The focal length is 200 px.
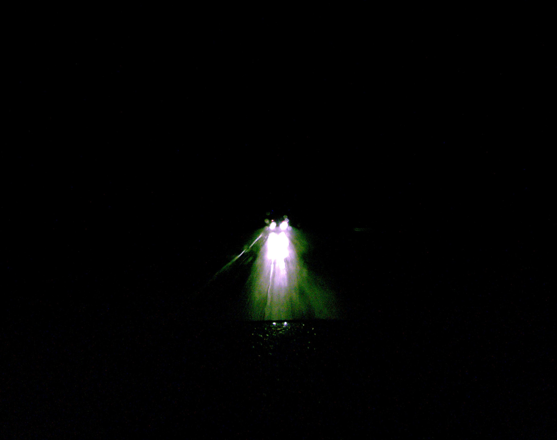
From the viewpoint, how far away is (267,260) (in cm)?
821

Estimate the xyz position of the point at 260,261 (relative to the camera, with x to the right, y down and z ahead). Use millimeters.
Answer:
(-803, 1641, 8185)

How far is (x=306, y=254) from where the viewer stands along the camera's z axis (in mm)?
9422

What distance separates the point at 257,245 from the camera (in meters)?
13.4

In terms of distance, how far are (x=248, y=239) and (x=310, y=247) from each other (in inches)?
271

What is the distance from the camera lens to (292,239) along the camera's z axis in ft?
56.7

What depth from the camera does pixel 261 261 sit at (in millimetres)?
8162

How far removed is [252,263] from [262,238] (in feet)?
36.0

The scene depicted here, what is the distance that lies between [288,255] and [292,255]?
0.21 metres

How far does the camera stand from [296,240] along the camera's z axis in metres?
16.0

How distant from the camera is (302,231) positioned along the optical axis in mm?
25840

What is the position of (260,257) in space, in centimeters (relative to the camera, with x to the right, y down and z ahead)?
(-89, 164, 897)

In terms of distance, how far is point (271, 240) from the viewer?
55.8 ft

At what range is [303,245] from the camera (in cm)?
1278

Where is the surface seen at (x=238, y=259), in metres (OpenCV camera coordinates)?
(-1.82, 1.62, 8.58)
